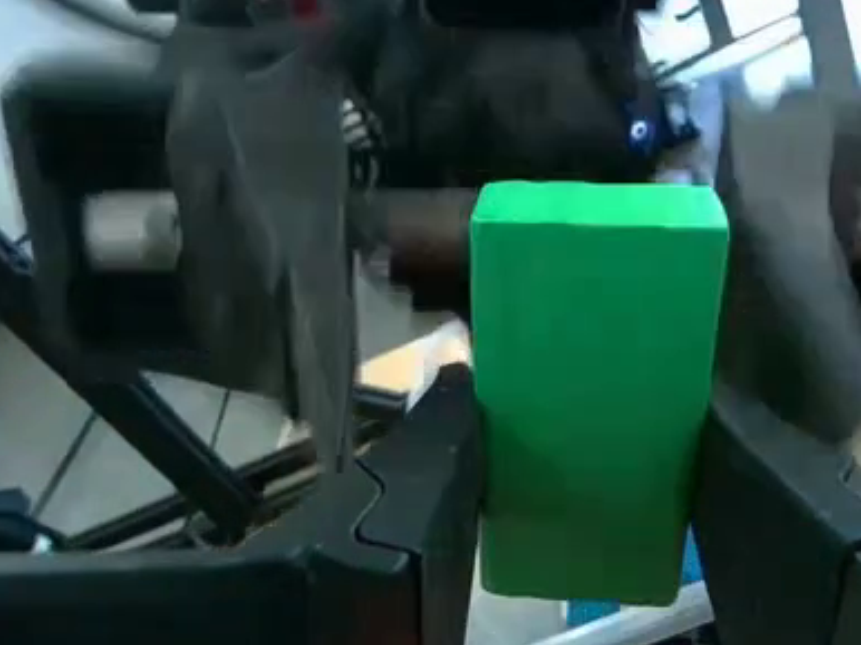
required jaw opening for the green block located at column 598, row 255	2.9 cm.
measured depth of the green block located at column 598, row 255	8.2 cm.
